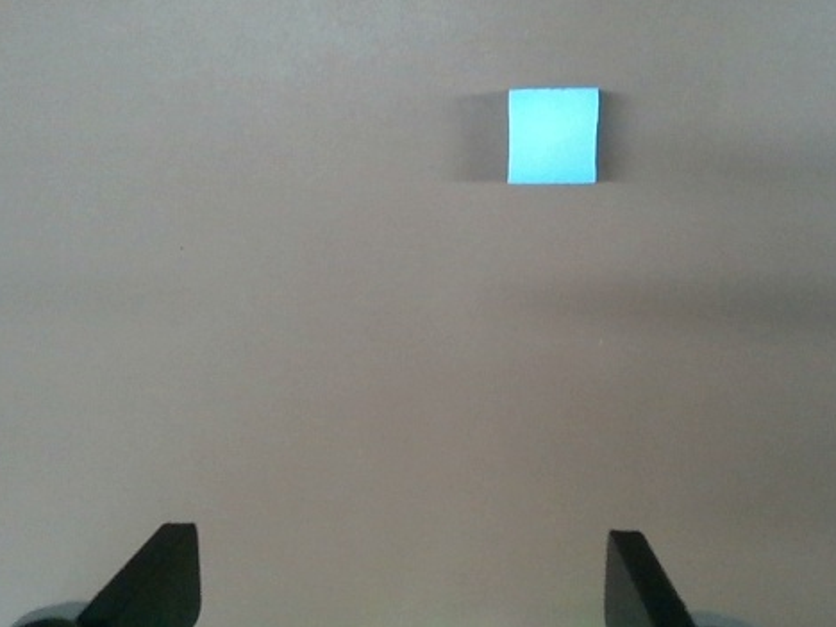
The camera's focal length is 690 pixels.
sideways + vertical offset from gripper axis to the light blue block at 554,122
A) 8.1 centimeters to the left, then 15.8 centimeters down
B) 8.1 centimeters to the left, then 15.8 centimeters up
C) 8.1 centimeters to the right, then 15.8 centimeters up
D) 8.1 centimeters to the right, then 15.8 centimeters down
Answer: C) 8.1 centimeters to the right, then 15.8 centimeters up
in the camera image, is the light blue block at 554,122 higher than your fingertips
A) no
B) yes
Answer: B) yes
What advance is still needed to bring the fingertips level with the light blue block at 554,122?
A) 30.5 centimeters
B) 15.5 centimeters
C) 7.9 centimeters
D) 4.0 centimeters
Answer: A) 30.5 centimeters
